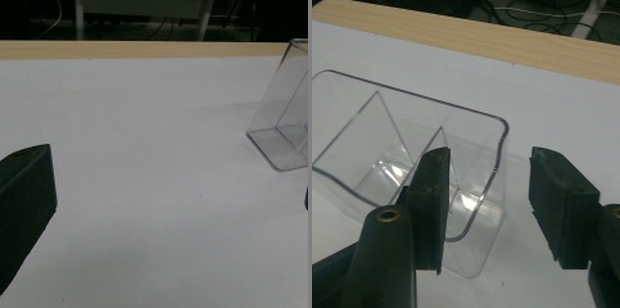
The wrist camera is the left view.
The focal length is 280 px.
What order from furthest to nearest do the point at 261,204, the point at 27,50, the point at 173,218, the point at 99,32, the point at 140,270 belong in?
1. the point at 99,32
2. the point at 27,50
3. the point at 261,204
4. the point at 173,218
5. the point at 140,270

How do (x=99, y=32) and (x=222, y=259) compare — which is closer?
(x=222, y=259)

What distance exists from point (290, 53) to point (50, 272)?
0.783 ft

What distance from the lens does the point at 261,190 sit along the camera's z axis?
24.0cm

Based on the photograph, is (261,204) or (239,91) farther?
(239,91)

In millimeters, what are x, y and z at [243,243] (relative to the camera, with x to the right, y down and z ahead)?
(66, 65, 202)

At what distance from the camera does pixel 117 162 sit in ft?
0.789

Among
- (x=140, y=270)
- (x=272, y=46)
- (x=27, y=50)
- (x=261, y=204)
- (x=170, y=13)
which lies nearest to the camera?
(x=140, y=270)

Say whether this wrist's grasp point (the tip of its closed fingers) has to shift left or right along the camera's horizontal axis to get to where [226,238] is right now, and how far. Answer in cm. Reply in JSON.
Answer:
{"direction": "right", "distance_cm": 4.0}

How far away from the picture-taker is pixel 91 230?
0.193 meters

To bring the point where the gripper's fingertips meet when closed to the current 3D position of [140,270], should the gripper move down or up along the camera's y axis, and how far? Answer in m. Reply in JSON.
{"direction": "down", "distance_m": 0.072}

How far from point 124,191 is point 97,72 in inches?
7.06

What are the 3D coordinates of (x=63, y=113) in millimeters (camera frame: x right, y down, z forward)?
(-88, -39, 275)

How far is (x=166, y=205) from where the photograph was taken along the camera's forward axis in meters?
0.216

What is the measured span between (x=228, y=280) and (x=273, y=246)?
0.155 ft

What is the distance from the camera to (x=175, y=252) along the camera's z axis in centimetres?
19.0

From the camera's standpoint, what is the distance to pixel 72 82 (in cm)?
31.5

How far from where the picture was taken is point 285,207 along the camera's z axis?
0.757 ft

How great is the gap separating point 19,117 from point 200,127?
0.579ft

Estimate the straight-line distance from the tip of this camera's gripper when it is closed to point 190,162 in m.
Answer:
0.143

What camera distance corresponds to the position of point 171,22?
2.133m

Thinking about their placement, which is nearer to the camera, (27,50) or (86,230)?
(86,230)

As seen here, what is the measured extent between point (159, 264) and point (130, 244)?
0.024m

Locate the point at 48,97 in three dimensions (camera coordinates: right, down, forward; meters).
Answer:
(-0.109, -0.059, 0.290)

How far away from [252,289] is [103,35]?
1985mm

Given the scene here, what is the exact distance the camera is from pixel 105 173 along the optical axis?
0.230 metres

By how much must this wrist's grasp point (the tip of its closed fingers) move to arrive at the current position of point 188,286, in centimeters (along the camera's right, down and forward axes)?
(0.8, 8.2, 6.4)
